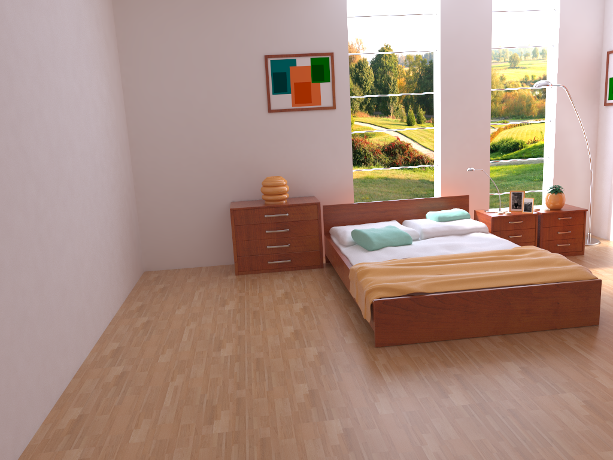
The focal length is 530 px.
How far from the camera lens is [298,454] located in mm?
2190

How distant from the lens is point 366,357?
3047 millimetres

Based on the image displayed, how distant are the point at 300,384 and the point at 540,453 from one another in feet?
3.85

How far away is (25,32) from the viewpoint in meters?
2.69

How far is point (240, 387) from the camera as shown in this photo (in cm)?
277

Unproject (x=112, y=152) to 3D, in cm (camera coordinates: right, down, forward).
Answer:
(-156, -62, 426)

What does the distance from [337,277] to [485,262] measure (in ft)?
4.60

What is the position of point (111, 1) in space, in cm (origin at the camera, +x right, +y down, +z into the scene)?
(-170, -199, 462)

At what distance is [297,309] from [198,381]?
3.84 ft

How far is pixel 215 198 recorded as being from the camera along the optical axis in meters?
5.09

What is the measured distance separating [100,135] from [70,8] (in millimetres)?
888

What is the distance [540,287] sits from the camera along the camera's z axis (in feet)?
10.5

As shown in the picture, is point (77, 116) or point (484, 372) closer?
point (484, 372)

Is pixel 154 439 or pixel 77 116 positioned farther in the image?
pixel 77 116

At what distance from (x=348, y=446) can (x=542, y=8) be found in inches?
257

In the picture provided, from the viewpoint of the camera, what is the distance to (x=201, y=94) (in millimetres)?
4892

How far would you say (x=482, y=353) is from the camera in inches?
119

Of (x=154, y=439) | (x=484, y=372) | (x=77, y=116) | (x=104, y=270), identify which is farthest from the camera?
(x=104, y=270)

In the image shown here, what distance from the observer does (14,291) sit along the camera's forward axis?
7.72 ft

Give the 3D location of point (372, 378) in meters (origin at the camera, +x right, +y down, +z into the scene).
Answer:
(0.34, 0.78, 2.79)

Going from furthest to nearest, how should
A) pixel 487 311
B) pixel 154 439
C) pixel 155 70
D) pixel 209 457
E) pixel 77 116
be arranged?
pixel 155 70 > pixel 77 116 > pixel 487 311 > pixel 154 439 > pixel 209 457

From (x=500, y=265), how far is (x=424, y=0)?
4.70 meters

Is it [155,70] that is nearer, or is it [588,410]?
[588,410]
